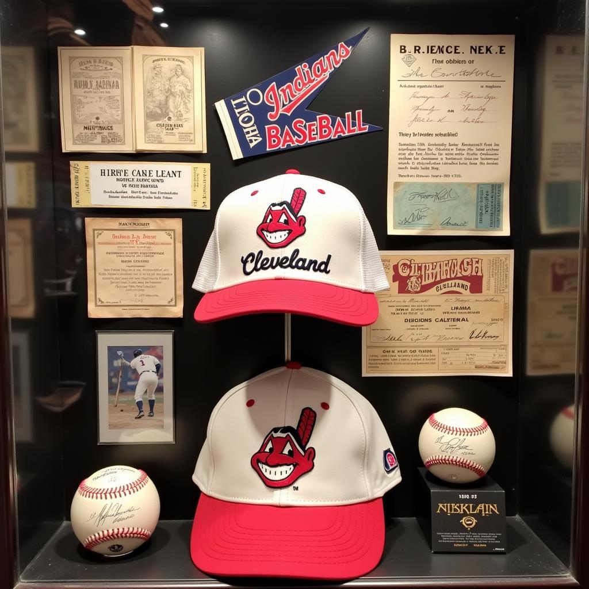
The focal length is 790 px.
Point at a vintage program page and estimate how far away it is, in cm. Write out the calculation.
Position in the image: (450, 135)
Edges: (445, 234), (454, 35)
Size in the image = sqrt((454 - 445)^2 + (234 - 35)^2) = 199 px
True size ≈ 18.2 cm
Distance = focal length * true size / size in the image = 790 * 18.2 / 199 = 72.3 cm
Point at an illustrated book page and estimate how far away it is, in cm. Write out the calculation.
Position in the image: (96, 99)
Edges: (94, 47), (98, 150)
Size in the image = sqrt((98 - 94)^2 + (150 - 47)^2) = 103 px
True size ≈ 9.4 cm
Distance = focal length * true size / size in the image = 790 * 9.4 / 103 = 72.1 cm
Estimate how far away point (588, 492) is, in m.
0.639
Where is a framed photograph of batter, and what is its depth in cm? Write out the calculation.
Position in the image: (135, 386)
Edges: (133, 331), (136, 443)
Size in the image = sqrt((136 - 133)^2 + (443 - 331)^2) = 112 px
True size ≈ 10.5 cm
Distance = focal length * true size / size in the image = 790 * 10.5 / 112 = 74.1 cm
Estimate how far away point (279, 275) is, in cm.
64.2
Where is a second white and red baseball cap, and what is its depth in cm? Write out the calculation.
Position in the image: (293, 480)
Edges: (259, 574), (329, 375)
Size in the image = sqrt((329 - 259)^2 + (574 - 375)^2) = 211 px
True size ≈ 18.1 cm
Distance = focal length * true size / size in the image = 790 * 18.1 / 211 = 67.8 cm
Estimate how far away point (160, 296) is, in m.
0.730
